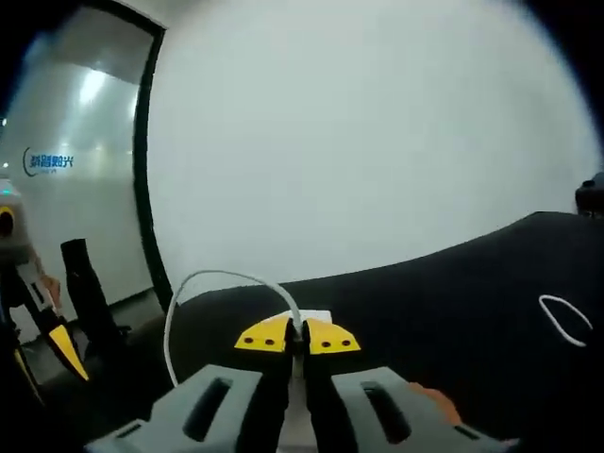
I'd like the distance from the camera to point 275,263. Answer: Roughly 52.2 cm.
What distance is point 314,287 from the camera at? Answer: Somewhere near 43.3 cm.
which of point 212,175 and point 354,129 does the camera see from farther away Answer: Point 212,175 is the more distant one.
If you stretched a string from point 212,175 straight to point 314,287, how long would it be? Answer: Straight line: 42.1 cm.
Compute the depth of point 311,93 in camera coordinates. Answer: It's 44.5 cm away.
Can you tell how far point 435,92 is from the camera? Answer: 36.2 cm from the camera.
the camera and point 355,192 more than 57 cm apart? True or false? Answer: false
